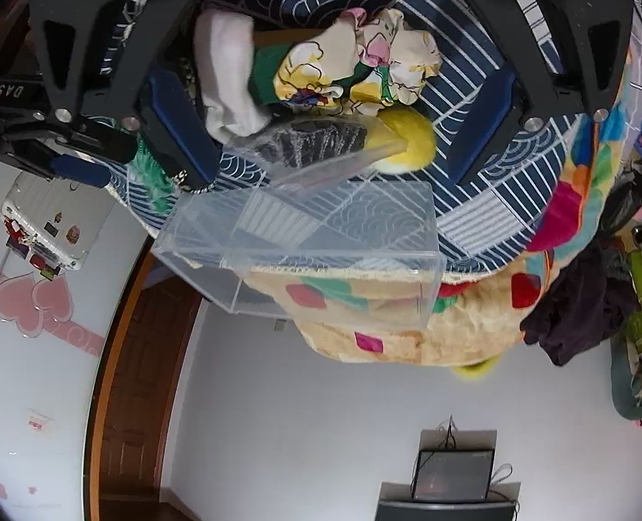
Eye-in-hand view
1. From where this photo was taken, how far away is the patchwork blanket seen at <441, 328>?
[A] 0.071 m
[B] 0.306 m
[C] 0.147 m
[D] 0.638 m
D
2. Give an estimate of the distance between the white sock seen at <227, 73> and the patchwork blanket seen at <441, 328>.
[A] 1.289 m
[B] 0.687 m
B
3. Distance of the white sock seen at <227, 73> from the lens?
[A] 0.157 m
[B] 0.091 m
B
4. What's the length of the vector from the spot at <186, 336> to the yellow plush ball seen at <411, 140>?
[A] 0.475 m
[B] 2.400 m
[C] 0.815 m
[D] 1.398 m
B
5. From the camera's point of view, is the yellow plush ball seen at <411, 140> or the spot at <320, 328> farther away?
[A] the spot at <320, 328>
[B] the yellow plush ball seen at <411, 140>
A
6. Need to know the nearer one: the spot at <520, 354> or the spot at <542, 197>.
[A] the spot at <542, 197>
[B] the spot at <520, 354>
A
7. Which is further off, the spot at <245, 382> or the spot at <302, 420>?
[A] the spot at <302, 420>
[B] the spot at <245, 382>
B
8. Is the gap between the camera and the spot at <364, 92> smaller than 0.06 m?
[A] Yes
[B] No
B
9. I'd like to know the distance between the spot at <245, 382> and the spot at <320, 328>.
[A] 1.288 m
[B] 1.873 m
A
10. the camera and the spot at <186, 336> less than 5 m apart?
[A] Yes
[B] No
A
